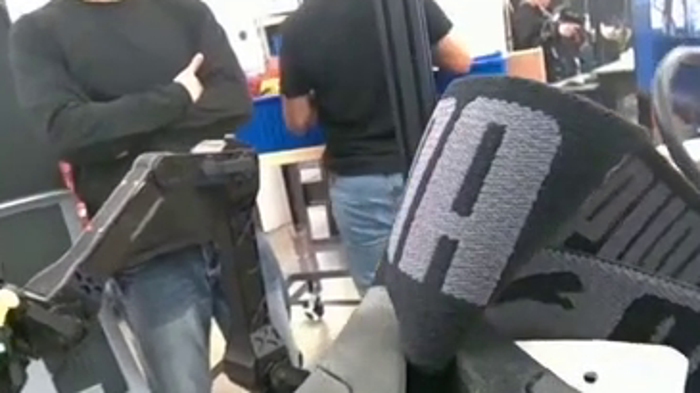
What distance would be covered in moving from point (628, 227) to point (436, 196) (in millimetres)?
47

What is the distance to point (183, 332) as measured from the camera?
1.566m

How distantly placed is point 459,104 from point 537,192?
0.052ft

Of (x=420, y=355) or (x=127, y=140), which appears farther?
(x=127, y=140)

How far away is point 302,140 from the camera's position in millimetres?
2365

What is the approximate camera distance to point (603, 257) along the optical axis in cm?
11.3

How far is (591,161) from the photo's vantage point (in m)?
0.081

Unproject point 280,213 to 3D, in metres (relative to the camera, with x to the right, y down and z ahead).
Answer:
(-0.350, 0.090, 3.140)

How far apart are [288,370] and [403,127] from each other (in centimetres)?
36.3

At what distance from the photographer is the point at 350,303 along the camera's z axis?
10.668 ft

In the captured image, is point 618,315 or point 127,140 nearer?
point 618,315

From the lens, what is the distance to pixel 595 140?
0.264 feet

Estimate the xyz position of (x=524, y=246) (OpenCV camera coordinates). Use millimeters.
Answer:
(23, 7, 81)

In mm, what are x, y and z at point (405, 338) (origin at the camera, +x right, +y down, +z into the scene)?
(7, 19, 83)

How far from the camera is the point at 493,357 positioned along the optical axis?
0.076m

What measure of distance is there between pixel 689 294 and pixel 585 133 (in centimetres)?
5.6

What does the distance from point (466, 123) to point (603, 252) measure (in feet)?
0.154

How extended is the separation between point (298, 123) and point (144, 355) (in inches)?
37.97

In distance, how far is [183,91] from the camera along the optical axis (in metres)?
1.527

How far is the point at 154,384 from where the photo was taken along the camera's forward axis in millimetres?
1606
